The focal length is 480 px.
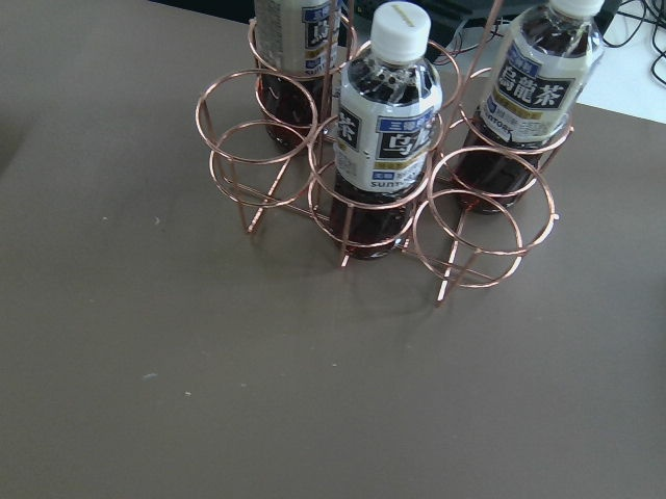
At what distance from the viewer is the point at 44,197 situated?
1.432ft

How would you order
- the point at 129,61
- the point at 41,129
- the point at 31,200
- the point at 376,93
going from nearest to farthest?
the point at 376,93
the point at 31,200
the point at 41,129
the point at 129,61

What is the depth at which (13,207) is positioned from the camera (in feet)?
1.41

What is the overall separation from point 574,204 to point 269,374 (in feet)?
1.08

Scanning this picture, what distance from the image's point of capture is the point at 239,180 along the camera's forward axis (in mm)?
456

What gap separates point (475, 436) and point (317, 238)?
207 millimetres

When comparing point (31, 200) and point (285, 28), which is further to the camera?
point (31, 200)

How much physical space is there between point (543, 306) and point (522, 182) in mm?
110

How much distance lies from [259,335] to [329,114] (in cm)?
19.4

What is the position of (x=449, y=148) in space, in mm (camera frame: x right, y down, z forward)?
(115, -104, 484)

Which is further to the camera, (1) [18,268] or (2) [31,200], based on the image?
(2) [31,200]

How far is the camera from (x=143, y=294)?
1.325 feet

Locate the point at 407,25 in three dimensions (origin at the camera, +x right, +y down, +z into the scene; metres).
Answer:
(0.037, -0.115, 0.244)

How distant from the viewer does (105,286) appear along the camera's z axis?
405mm

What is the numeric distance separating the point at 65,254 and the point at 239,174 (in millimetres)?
166

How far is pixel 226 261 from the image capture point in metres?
0.42

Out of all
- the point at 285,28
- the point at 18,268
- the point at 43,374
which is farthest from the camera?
the point at 18,268

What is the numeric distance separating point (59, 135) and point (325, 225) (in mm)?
272

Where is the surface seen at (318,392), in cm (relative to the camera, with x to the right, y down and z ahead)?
(-1.1, 11.0, 37.9)

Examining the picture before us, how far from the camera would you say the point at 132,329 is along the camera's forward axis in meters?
0.39

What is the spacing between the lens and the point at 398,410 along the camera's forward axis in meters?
0.38

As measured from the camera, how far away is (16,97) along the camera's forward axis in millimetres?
480

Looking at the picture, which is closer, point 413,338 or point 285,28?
point 285,28
